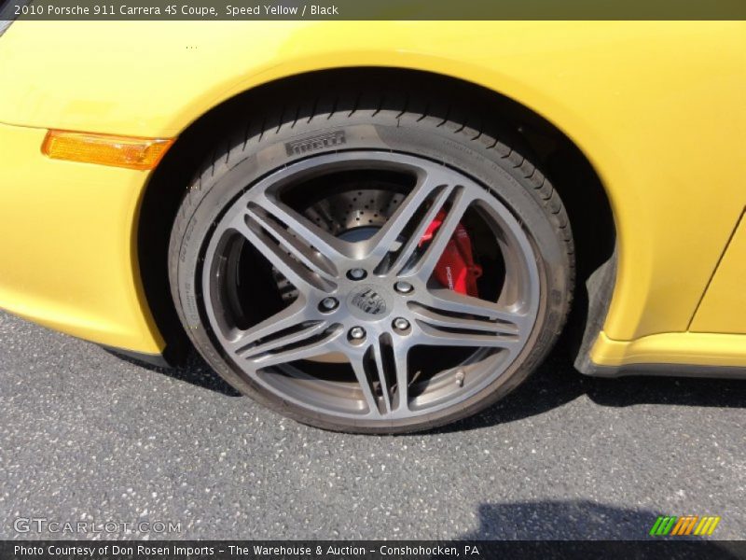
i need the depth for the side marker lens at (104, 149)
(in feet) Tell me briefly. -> Estimated at 3.8ft.
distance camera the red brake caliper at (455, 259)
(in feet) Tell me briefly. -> Somewhere near 4.5ft.
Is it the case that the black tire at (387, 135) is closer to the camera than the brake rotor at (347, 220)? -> yes
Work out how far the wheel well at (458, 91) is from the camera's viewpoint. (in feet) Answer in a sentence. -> It's about 3.9ft away.
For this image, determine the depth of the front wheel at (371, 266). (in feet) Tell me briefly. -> Around 4.1ft.
